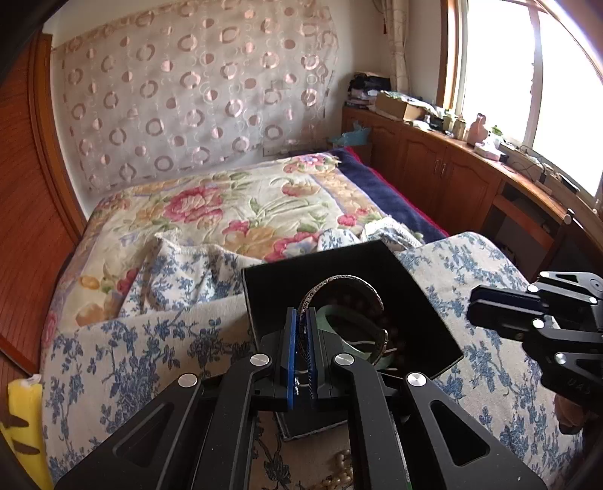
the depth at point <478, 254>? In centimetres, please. 27.4 cm, roughly.
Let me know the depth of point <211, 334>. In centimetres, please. 19.1 cm.
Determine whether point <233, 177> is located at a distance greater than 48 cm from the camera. yes
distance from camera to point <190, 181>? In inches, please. It's about 41.1 in away.
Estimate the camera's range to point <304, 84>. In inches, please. It's 59.5 in away.
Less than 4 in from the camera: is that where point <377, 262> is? no
